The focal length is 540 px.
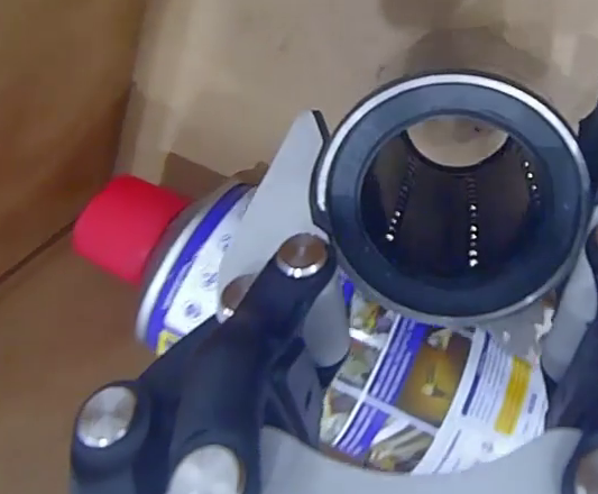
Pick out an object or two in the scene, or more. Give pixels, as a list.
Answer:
- black-rimmed metal sleeve (454, 209)

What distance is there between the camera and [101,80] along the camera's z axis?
195 millimetres

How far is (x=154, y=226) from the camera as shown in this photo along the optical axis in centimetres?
19.1

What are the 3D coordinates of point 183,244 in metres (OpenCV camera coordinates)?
(-0.035, -0.002, 0.176)

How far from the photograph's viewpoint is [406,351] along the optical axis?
0.549 ft

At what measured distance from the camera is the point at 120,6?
17.8 centimetres

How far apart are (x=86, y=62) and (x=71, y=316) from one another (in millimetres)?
89

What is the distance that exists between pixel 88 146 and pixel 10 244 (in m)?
0.040

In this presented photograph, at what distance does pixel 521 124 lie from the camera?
8.9 cm

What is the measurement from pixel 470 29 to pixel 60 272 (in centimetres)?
17.3

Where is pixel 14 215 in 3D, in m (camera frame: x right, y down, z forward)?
(-0.092, -0.012, 0.200)

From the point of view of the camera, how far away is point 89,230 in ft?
0.640

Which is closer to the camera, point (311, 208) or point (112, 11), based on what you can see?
point (311, 208)

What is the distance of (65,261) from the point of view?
0.231 m

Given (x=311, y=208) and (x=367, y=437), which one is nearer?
(x=311, y=208)

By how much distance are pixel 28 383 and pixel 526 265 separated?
0.164 metres

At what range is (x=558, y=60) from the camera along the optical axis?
0.146 m
